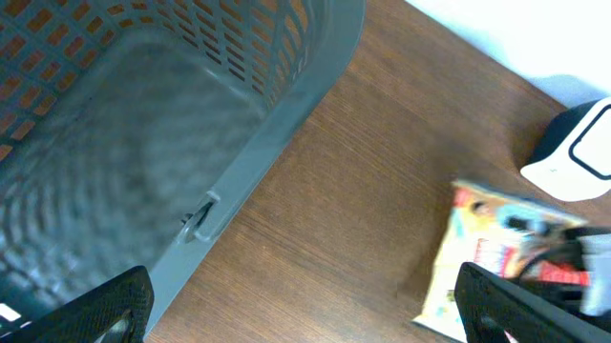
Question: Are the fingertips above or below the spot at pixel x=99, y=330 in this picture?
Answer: above

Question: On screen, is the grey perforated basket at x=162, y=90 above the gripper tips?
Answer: yes

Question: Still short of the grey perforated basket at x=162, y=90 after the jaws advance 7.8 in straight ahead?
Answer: yes

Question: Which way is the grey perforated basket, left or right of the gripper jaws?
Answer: left

